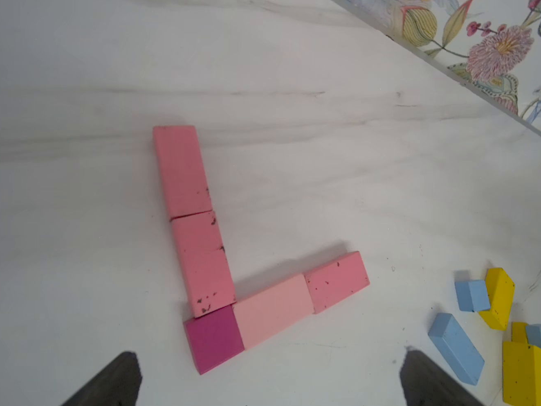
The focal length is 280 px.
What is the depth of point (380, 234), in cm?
27.1
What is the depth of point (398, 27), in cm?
39.5
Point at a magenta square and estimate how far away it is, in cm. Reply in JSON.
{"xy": [215, 338], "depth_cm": 17.2}
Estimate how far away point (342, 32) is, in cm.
31.6
